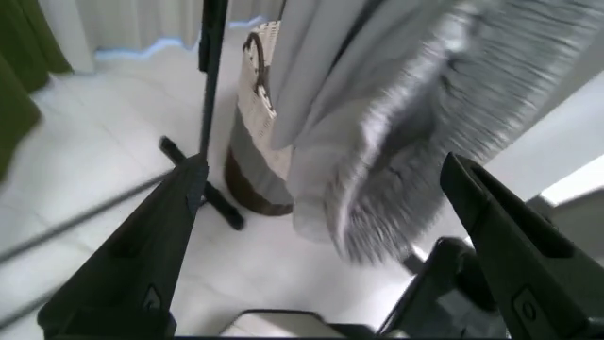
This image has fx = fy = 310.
range to the surface at (43, 148) (centimeters): 89.7
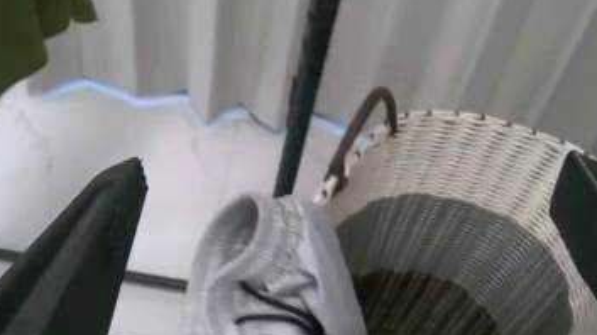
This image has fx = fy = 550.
range to the surface at (178, 44) (centimeters): 132.7
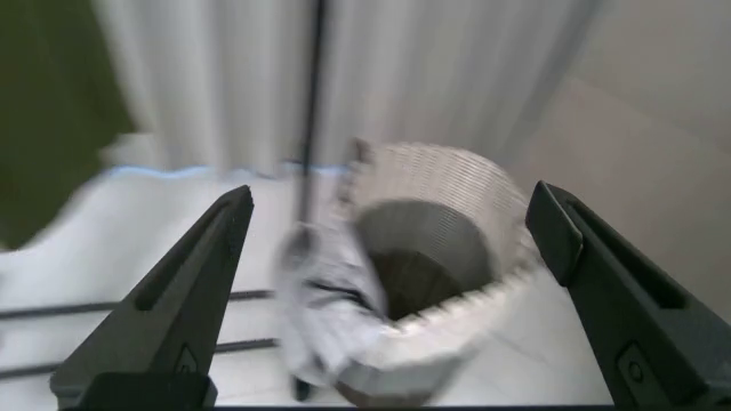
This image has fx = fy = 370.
range to the surface at (644, 185) (centimeters): 97.9
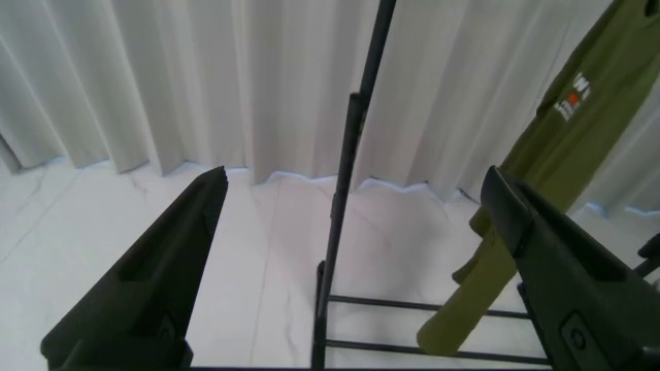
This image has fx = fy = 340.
range to the surface at (157, 237) (centimeters): 15.9
